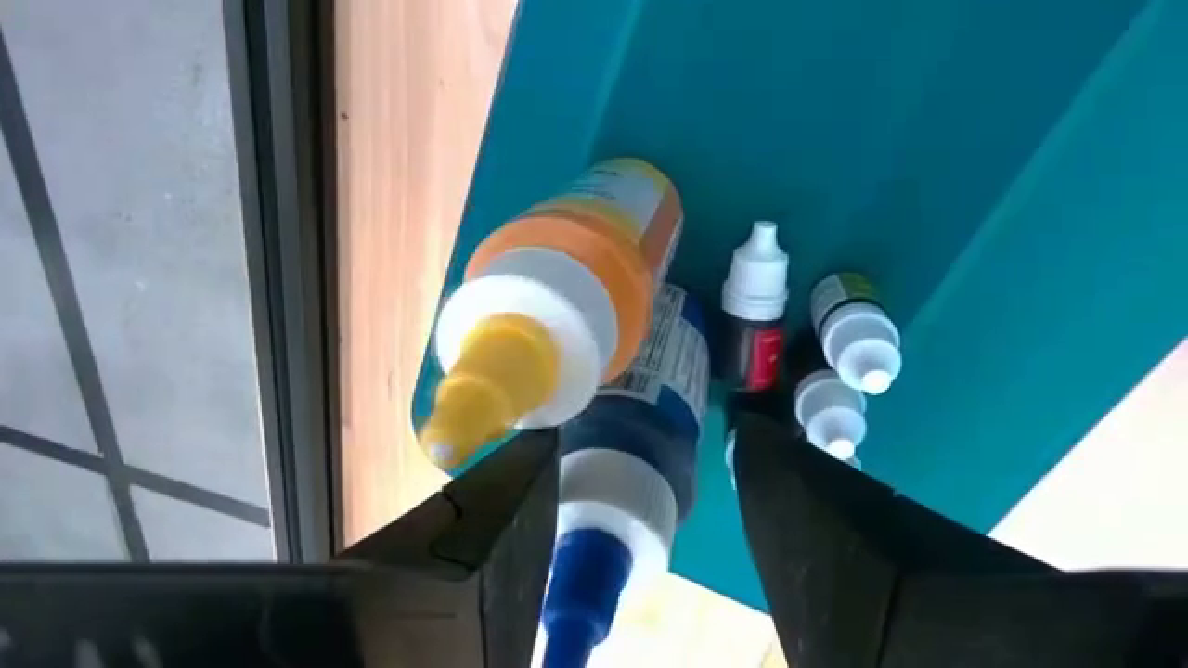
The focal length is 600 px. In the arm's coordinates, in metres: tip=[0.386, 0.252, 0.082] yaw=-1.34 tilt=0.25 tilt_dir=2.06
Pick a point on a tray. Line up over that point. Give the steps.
Tray: at (893, 151)
Where the gripper would land: (668, 400)
Error right in the image ~ 0.047 m
Error up in the image ~ 0.043 m
Image right, in the arm's axes = (cos(yaw), sin(yaw)) = (cos(-1.34), sin(-1.34)) = (0.229, -0.973)
Image up, in the arm's axes = (-sin(yaw), cos(yaw)) = (0.973, 0.229)
Move = error right * image right + error up * image up = 0.047 * (0.229, -0.973) + 0.043 * (0.973, 0.229) = (0.053, -0.036) m
New position = tip + move = (0.386, 0.252) + (0.053, -0.036) = (0.439, 0.216) m
Length of the move = sqrt(0.053**2 + (-0.036)**2) = 0.064 m
Lined up before the move (within 0.02 m)? 0.064 >= 0.02, so no
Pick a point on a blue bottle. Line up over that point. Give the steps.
Blue bottle: at (620, 492)
Where the gripper would land: (668, 400)
Error right in the image ~ -0.004 m
Error up in the image ~ -0.005 m
Image right, in the arm's axes = (cos(yaw), sin(yaw)) = (cos(-1.34), sin(-1.34)) = (0.229, -0.973)
Image up, in the arm's axes = (-sin(yaw), cos(yaw)) = (0.973, 0.229)
Move = error right * image right + error up * image up = -0.004 * (0.229, -0.973) + (-0.005) * (0.973, 0.229) = (-0.006, 0.003) m
New position = tip + move = (0.386, 0.252) + (-0.006, 0.003) = (0.380, 0.255) m
Length of the move = sqrt((-0.006)**2 + 0.003**2) = 0.007 m
Lined up before the move (within 0.02 m)? 0.007 < 0.02, so yes
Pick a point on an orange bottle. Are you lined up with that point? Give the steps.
Orange bottle: at (568, 305)
Where the gripper would land: (668, 400)
Error right in the image ~ -0.013 m
Error up in the image ~ 0.030 m
Image right, in the arm's axes = (cos(yaw), sin(yaw)) = (cos(-1.34), sin(-1.34)) = (0.229, -0.973)
Image up, in the arm's axes = (-sin(yaw), cos(yaw)) = (0.973, 0.229)
Move = error right * image right + error up * image up = -0.013 * (0.229, -0.973) + 0.030 * (0.973, 0.229) = (0.026, 0.020) m
New position = tip + move = (0.386, 0.252) + (0.026, 0.020) = (0.412, 0.272) m
Length of the move = sqrt(0.026**2 + 0.020**2) = 0.033 m
Lined up (within 0.02 m)? 0.033 >= 0.02, so no
